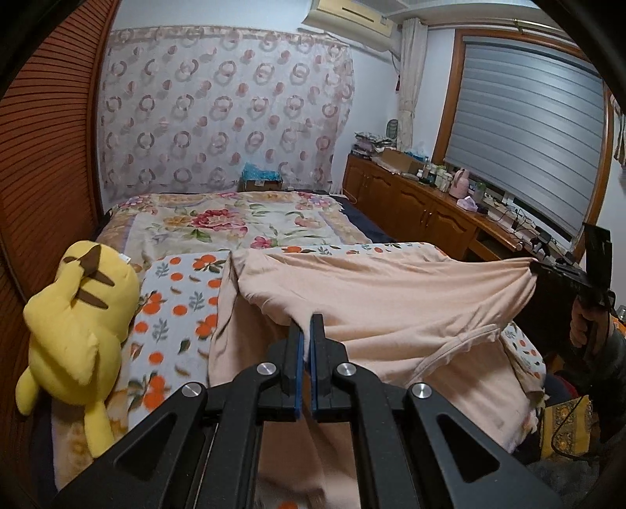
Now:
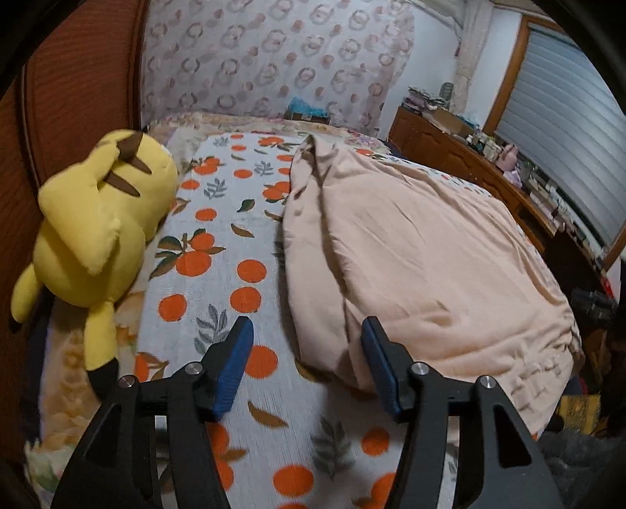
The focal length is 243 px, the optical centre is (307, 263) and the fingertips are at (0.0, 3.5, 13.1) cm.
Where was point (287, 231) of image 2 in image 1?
[211, 374]
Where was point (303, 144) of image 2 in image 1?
[229, 263]
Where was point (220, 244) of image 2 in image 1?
[168, 385]
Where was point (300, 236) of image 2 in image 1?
[221, 376]
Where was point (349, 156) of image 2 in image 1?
[275, 266]
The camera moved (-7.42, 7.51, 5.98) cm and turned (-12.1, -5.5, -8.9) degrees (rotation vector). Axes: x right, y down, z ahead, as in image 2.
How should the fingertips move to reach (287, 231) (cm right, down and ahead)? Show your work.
Same point in image 1: (211, 374)
Lens distortion: too large to triangulate
Depth by eye ≈ 18.7 cm
Right of the camera = (x - centre x) * depth / focal length = (287 - 307) * 18.7 / 243 = -1.5 cm
Down from the camera = (y - centre y) * depth / focal length = (231 - 263) * 18.7 / 243 = -2.5 cm
Offset = (right, down, depth) - fingertips = (-1.5, -2.5, 18.7) - (0.0, 3.5, 13.1) = (-1.5, -6.0, 5.6) cm
Would the fingertips close on that exact spot? no
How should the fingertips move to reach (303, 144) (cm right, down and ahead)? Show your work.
Same point in image 1: (229, 263)
Lens distortion: too large to triangulate
Depth by eye ≈ 30.4 cm
Right of the camera ≈ -0.5 cm
Down from the camera ≈ -16.3 cm
Offset = (right, down, depth) - fingertips = (-0.5, -16.3, 30.4) - (0.0, 3.5, 13.1) = (-0.5, -19.8, 17.3) cm
Would the fingertips close on that exact spot? no
